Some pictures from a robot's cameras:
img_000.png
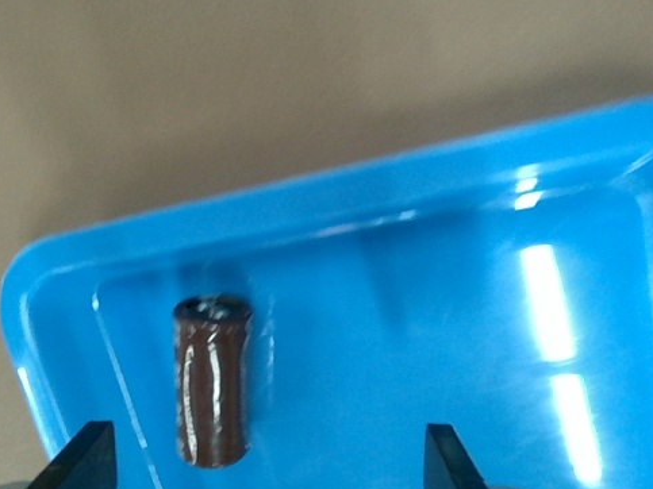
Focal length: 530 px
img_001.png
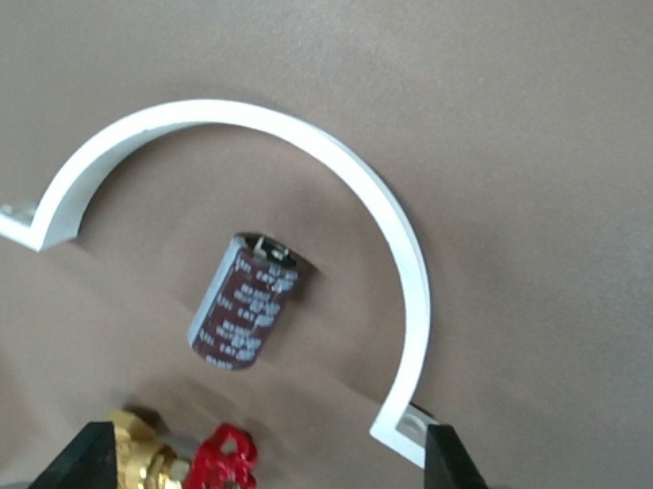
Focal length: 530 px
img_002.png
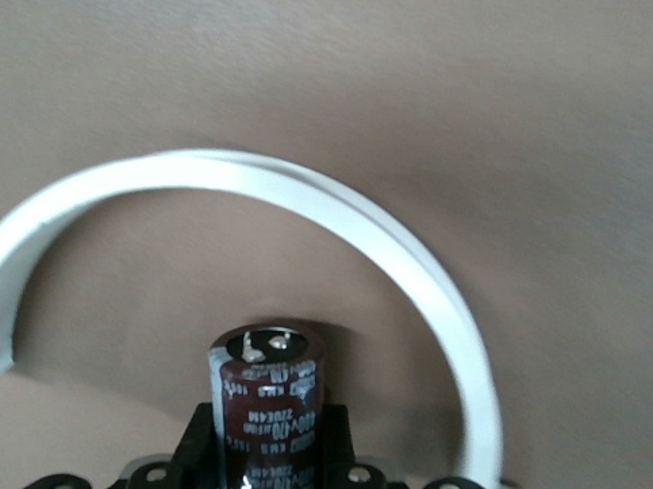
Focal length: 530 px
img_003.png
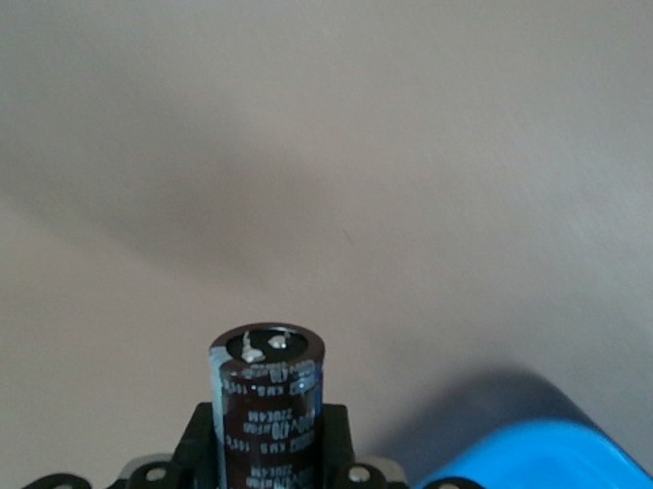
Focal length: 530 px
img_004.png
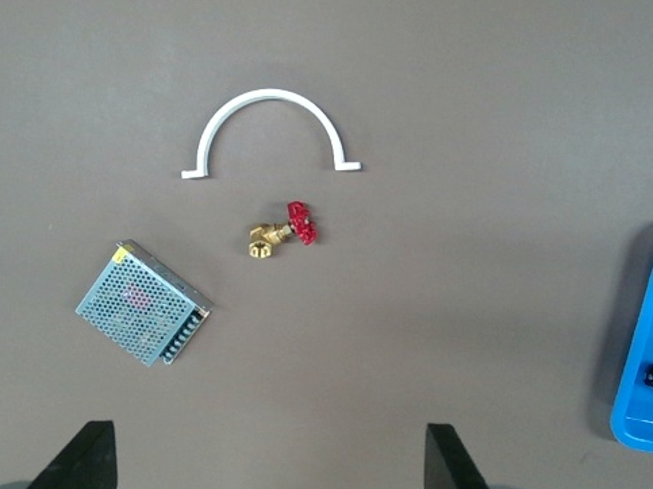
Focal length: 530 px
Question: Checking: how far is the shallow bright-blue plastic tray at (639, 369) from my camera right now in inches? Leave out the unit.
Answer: 24.4

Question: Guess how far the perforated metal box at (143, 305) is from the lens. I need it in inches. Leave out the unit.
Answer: 23.5

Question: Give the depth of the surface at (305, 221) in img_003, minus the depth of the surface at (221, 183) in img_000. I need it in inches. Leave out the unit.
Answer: 1.3

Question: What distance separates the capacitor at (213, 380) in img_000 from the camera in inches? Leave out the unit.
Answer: 7.5

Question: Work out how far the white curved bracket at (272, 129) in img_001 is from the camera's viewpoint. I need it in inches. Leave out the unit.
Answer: 7.1

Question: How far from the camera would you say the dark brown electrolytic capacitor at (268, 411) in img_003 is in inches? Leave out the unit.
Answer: 5.0

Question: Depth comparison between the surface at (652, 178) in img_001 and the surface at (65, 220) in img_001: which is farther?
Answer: surface at (65, 220) in img_001

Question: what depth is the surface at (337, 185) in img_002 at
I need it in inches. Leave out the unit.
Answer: 5.4

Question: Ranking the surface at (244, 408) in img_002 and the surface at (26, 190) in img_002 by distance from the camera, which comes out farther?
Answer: surface at (26, 190) in img_002

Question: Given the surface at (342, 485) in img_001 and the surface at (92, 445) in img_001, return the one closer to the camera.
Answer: surface at (92, 445) in img_001

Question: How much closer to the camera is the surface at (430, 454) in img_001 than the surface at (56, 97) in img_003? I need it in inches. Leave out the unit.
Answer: 3.4

